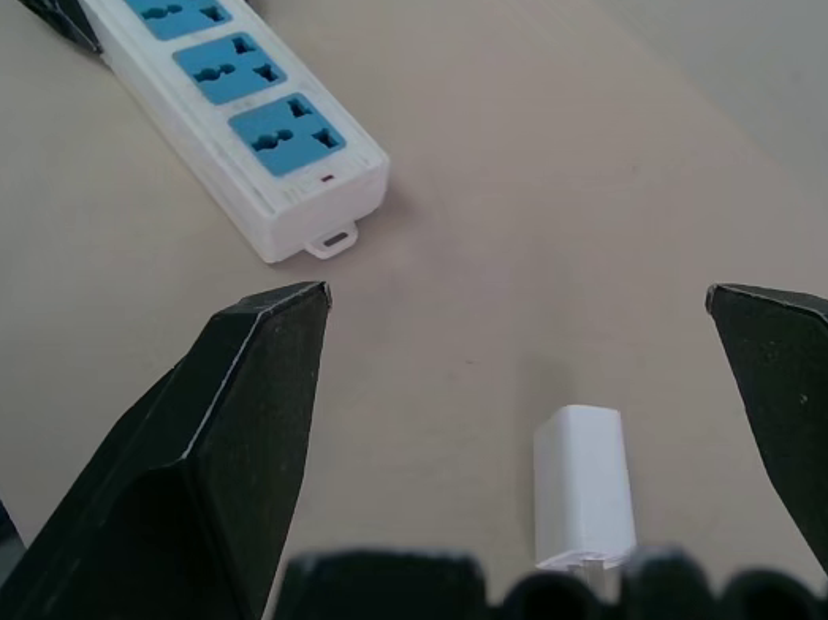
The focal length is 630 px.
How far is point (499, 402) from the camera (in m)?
0.23
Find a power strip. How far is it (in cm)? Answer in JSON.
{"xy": [254, 124], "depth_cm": 22.7}
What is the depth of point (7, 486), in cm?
18.2
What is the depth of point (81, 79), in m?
0.26
